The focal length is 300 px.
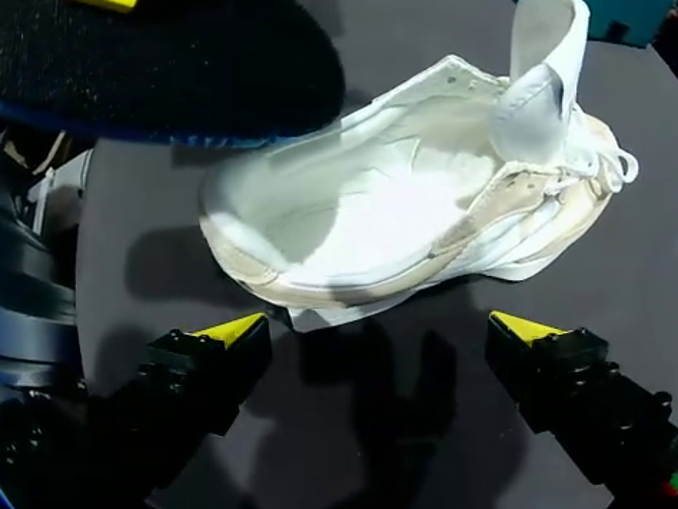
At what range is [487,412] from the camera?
0.171 metres

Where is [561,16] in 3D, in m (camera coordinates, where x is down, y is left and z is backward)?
(-0.077, -0.072, -0.056)

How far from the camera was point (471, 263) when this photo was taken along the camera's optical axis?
0.127 m

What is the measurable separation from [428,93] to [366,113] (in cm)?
3.0

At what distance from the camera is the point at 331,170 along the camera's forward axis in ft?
0.462

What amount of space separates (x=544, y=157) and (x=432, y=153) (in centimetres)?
7.1

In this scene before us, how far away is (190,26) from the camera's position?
0.048 m

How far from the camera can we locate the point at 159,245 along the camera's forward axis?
0.226 meters

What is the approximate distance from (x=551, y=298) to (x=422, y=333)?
0.334 feet

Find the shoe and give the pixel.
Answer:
(416, 198)

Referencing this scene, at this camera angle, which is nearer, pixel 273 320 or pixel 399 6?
pixel 273 320

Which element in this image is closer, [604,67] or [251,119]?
[251,119]

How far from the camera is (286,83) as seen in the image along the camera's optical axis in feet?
0.243

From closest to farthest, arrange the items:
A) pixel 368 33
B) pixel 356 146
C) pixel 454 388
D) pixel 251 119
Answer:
1. pixel 251 119
2. pixel 356 146
3. pixel 454 388
4. pixel 368 33

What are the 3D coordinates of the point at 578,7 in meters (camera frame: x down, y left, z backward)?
(-0.075, -0.073, -0.047)

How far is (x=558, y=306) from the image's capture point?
18.0 cm

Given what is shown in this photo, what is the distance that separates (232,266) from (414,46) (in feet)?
0.944

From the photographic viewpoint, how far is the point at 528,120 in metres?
0.076
